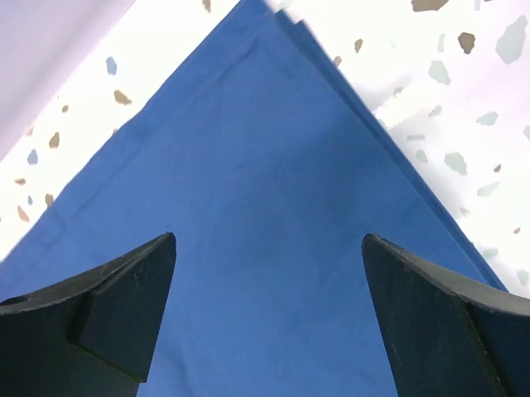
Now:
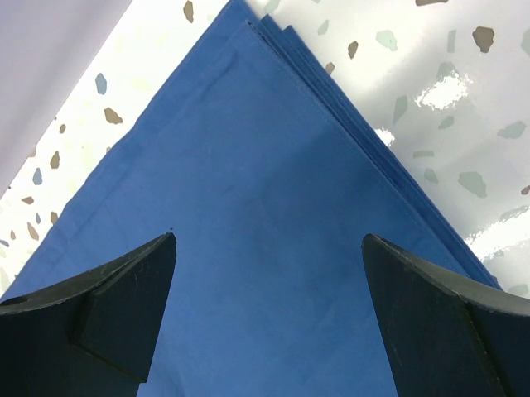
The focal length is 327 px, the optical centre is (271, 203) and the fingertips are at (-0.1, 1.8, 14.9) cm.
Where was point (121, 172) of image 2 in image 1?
[126, 153]
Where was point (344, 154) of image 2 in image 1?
[354, 136]
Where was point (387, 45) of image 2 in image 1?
[388, 43]
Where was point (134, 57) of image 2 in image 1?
[148, 42]
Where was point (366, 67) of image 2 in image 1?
[369, 61]
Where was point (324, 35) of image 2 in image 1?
[331, 31]
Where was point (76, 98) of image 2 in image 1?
[82, 77]
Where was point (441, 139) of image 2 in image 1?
[431, 125]
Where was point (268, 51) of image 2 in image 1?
[287, 40]
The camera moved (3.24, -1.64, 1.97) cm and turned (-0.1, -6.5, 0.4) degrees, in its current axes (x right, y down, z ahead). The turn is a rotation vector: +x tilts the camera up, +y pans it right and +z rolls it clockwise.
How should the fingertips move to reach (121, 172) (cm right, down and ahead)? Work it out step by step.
Match in image 1: (126, 153)
Lens distortion: small
Corrected for the turn = (126, 153) rotated by (0.1, 6.5, -0.4) degrees = (168, 155)
Shift in x = 168 − 121 = 47 px
Pixels from centre = 168 − 271 = -103 px
Depth = (focal length × move right − pixels from centre × move ahead) / shift = (327 × 3.24 − (-103) × 1.97) / 47 = (1059.48 − (-202.91)) / 47 = 1262.39 / 47 = 26.9 cm
Right of the camera = (x − centre x) × depth / focal length = (121 − 271) × 26.9 / 327 = -12.3 cm
Down from the camera = (y − centre y) × depth / focal length = (172 − 203) × 26.9 / 327 = -2.6 cm
Offset = (right, down, depth) − fingertips = (-12.3, -2.6, 26.9) − (-0.1, 1.8, 14.9) = (-12.2, -4.4, 12.0) cm
Is that point where the fingertips would close? no
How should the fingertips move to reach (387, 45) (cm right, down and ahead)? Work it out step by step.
Match in image 1: (388, 43)
Lens distortion: small
Corrected for the turn = (388, 43) rotated by (0.1, 6.5, -0.4) degrees = (431, 33)
Shift in x = 431 − 387 = 44 px
Pixels from centre = 431 − 271 = 160 px
Depth = (focal length × move right − pixels from centre × move ahead) / shift = (327 × 3.24 − 160 × 1.97) / 44 = (1059.48 − 315.2) / 44 = 744.28 / 44 = 16.9 cm
Right of the camera = (x − centre x) × depth / focal length = (387 − 271) × 16.9 / 327 = 6.0 cm
Down from the camera = (y − centre y) × depth / focal length = (45 − 203) × 16.9 / 327 = -8.2 cm
Offset = (right, down, depth) − fingertips = (6.0, -8.2, 16.9) − (-0.1, 1.8, 14.9) = (6.1, -10.0, 2.0) cm
Is that point where the fingertips would close? no
